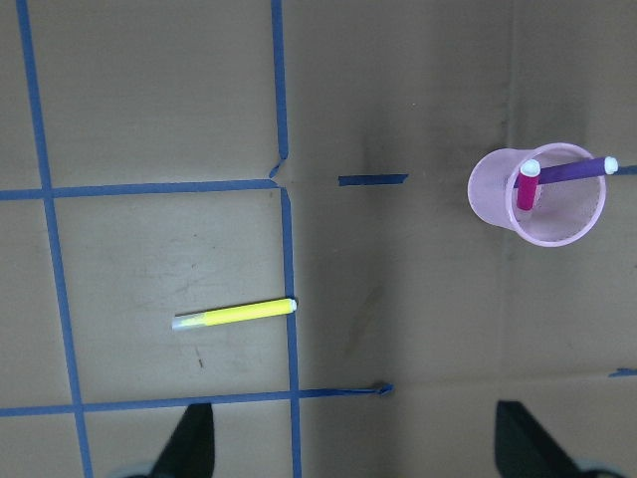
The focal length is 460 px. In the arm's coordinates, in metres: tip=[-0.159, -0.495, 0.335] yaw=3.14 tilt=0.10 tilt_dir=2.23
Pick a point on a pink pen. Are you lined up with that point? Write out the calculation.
Pink pen: pixel (530, 169)
Spot straight below the gripper: (313, 237)
Error right in the image ≈ 0.174 m
Error up in the image ≈ 0.073 m
Image right, in the arm's axes = (cos(yaw), sin(yaw)) = (cos(3.14), sin(3.14)) = (-1.000, 0.002)
Image up, in the arm's axes = (-sin(yaw), cos(yaw)) = (-0.002, -1.000)
Move = error right × image right + error up × image up = 0.174 × (-1.000, 0.002) + 0.073 × (-0.002, -1.000) = (-0.174, -0.073) m
Goal = tip + move = (-0.159, -0.495) + (-0.174, -0.073) = (-0.333, -0.568) m
Length of the move = √((-0.174)² + (-0.073)²) = 0.189 m
Lined up (within 0.02 m)? 0.189 ≥ 0.02, so no
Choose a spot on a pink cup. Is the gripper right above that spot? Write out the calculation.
Pink cup: pixel (569, 206)
Spot straight below the gripper: (313, 237)
Error right in the image ≈ 0.243 m
Error up in the image ≈ 0.035 m
Image right, in the arm's axes = (cos(yaw), sin(yaw)) = (cos(3.14), sin(3.14)) = (-1.000, 0.002)
Image up, in the arm's axes = (-sin(yaw), cos(yaw)) = (-0.002, -1.000)
Move = error right × image right + error up × image up = 0.243 × (-1.000, 0.002) + 0.035 × (-0.002, -1.000) = (-0.243, -0.035) m
Goal = tip + move = (-0.159, -0.495) + (-0.243, -0.035) = (-0.402, -0.530) m
Length of the move = √((-0.243)² + (-0.035)²) = 0.246 m
Lined up (within 0.02 m)? 0.246 ≥ 0.02, so no
